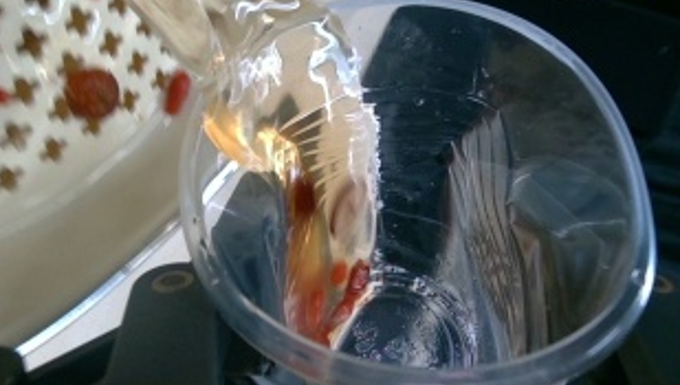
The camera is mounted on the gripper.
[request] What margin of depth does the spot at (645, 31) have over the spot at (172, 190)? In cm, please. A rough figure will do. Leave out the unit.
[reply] 112
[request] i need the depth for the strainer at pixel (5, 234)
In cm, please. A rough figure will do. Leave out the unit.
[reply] 12
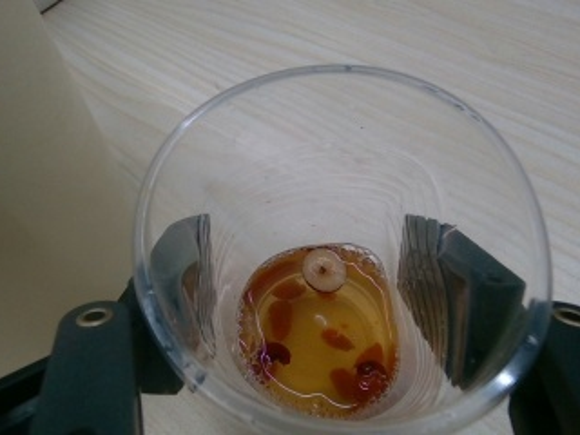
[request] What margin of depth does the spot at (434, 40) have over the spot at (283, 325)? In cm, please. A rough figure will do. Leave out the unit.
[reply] 12
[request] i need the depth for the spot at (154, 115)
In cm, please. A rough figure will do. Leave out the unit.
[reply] 22
